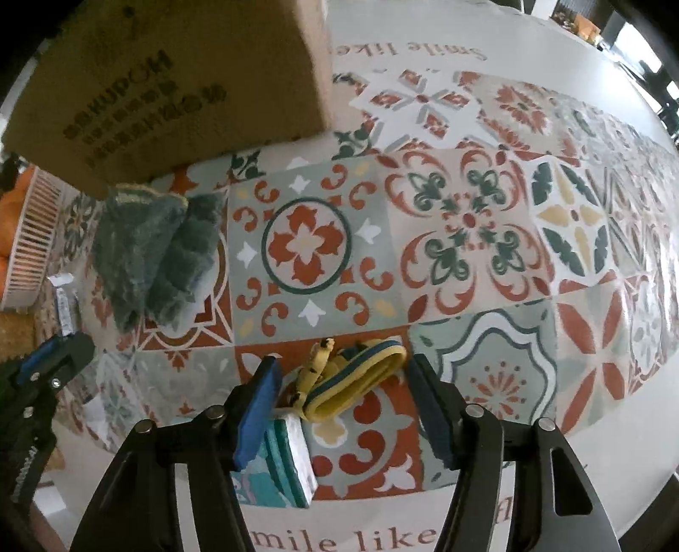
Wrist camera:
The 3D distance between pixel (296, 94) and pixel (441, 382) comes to 6 in.
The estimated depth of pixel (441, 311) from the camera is 5 in.
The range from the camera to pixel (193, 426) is 3 in.
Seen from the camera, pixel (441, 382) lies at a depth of 4 in.
